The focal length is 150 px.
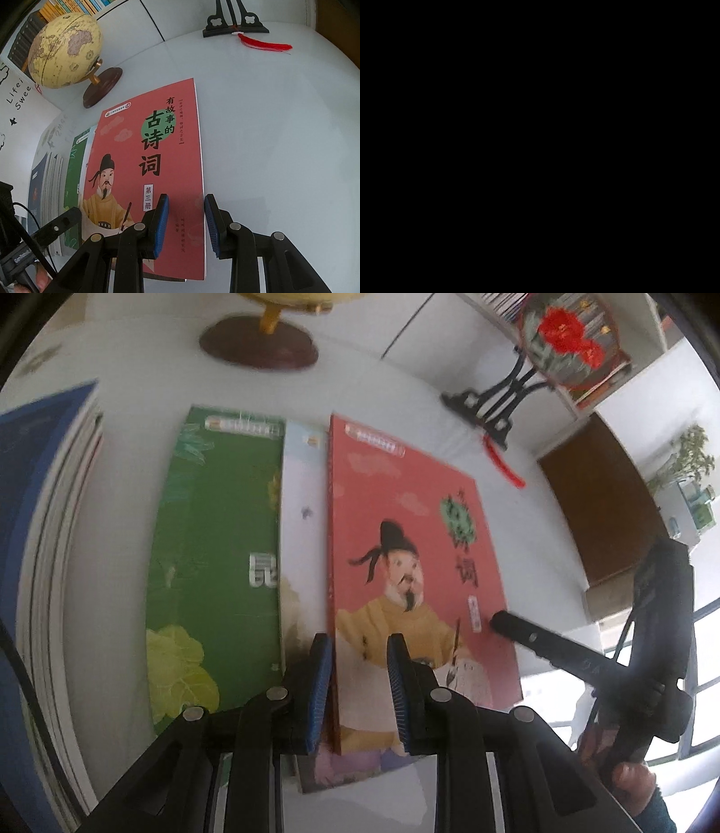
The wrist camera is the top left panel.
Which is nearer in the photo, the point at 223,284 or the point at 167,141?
the point at 223,284

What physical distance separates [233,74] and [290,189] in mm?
163

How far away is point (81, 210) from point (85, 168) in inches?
2.72

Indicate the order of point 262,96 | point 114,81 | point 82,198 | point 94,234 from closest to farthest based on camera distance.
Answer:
point 94,234
point 262,96
point 82,198
point 114,81

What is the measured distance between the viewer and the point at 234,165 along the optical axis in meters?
0.126

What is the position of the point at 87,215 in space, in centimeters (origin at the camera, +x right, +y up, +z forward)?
(-12.5, -8.7, 15.0)

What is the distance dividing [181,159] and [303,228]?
0.438 ft

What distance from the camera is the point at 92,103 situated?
29.9 centimetres

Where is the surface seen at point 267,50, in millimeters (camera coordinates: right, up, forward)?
(151, 175, 184)

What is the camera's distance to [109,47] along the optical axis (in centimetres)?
31.7

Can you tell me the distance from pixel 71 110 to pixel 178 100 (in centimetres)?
41.9

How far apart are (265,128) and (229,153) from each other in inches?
1.87

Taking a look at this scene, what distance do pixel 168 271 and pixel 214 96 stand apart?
0.196 metres

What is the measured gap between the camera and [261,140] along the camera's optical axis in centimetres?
12.7

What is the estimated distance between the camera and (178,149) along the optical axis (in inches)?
5.72

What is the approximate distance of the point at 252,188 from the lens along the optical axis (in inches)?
4.38

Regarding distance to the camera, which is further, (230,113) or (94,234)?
(230,113)

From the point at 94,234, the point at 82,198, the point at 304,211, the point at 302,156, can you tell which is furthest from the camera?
the point at 82,198

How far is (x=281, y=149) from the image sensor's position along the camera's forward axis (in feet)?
0.377

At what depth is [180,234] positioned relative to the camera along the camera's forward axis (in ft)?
0.350

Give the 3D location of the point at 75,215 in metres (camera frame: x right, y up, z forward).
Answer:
(-0.125, -0.077, 0.126)

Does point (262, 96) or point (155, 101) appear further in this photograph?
point (155, 101)

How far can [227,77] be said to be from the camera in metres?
0.181
